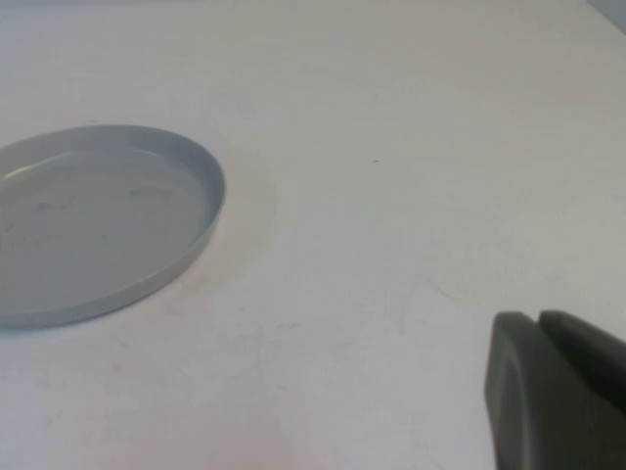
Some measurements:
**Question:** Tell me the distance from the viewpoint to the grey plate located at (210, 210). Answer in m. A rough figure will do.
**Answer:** Approximately 0.43 m

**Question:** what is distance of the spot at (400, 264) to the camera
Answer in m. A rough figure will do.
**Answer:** Approximately 0.39 m

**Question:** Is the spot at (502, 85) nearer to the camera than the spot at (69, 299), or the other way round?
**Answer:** The spot at (69, 299)

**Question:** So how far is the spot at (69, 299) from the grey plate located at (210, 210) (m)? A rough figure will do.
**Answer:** Approximately 0.11 m

